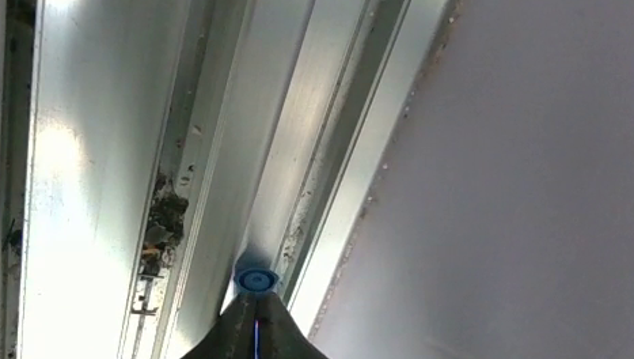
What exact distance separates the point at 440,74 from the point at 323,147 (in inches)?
1.16

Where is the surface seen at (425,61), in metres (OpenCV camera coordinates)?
(0.023, -0.025, 0.132)

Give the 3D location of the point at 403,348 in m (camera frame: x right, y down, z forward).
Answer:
(0.022, 0.044, 0.151)

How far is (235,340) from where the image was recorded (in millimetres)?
106

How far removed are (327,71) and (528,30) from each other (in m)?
0.040

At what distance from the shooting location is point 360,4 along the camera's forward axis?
0.123 meters

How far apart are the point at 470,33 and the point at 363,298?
0.222 feet

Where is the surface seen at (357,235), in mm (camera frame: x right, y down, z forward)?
(10, 14, 147)

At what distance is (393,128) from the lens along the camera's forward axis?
13.7 centimetres

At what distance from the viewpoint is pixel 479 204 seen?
135mm

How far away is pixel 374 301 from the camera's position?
0.150 metres

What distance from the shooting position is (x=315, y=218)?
143 millimetres

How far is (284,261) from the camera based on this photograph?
0.478ft

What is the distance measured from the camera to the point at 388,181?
141 mm

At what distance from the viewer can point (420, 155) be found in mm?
137
